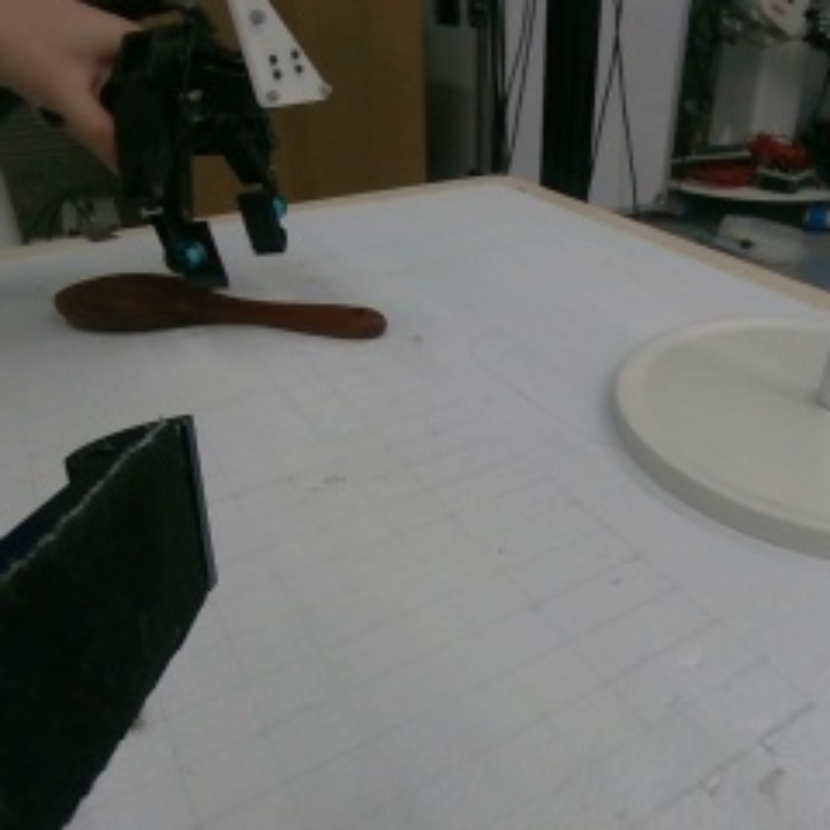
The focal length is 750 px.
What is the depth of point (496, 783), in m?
0.200
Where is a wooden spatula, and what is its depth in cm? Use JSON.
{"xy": [126, 302], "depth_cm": 46.9}
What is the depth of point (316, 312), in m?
0.462
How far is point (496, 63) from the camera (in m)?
1.773
